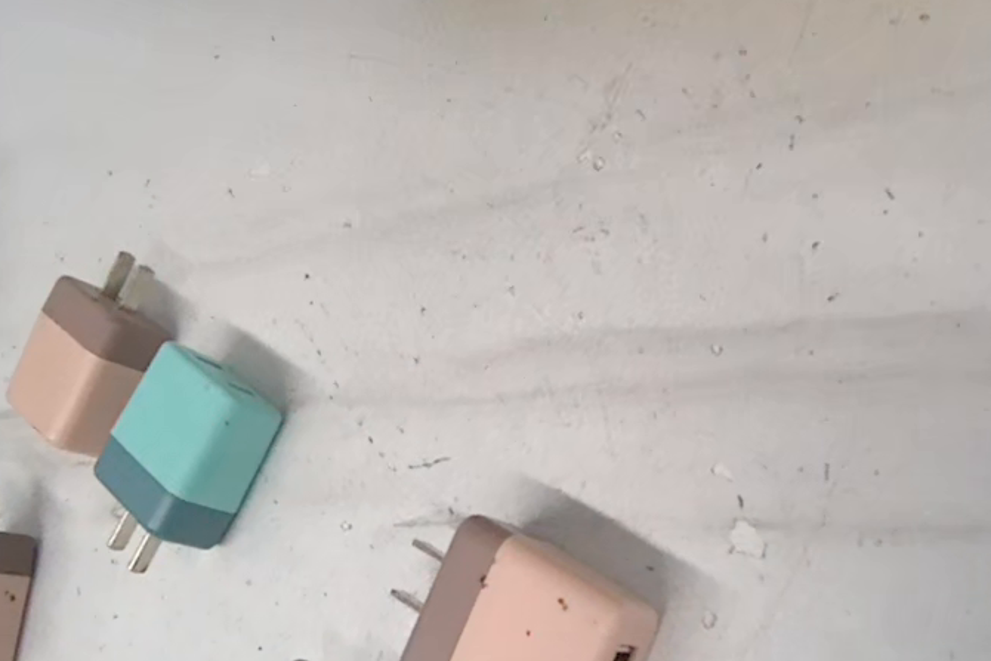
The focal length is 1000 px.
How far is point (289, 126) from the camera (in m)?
0.338
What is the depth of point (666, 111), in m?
0.261
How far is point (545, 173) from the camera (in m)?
0.277
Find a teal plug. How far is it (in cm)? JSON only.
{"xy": [190, 445], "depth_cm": 28.8}
